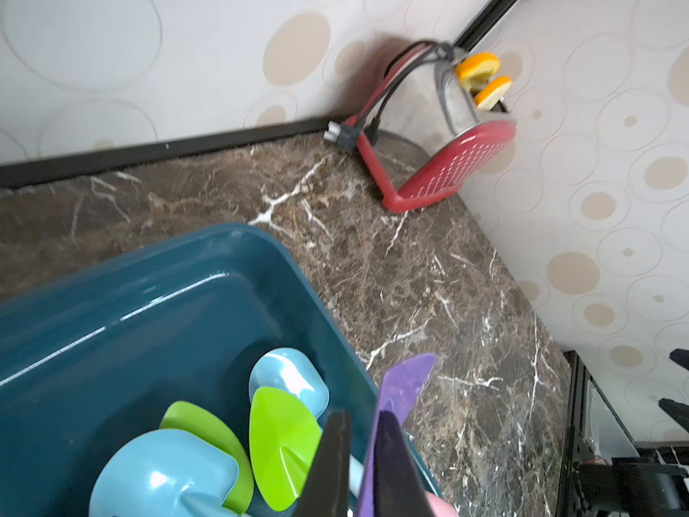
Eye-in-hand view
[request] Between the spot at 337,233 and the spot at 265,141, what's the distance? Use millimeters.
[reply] 164 mm
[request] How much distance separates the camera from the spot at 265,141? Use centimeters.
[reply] 44.7 cm
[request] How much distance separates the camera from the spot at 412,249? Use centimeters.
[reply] 53.2 cm
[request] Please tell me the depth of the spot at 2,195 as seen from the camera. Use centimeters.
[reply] 25.6 cm
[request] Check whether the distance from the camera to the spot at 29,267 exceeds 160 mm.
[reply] yes
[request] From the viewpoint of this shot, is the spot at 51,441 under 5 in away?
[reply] no
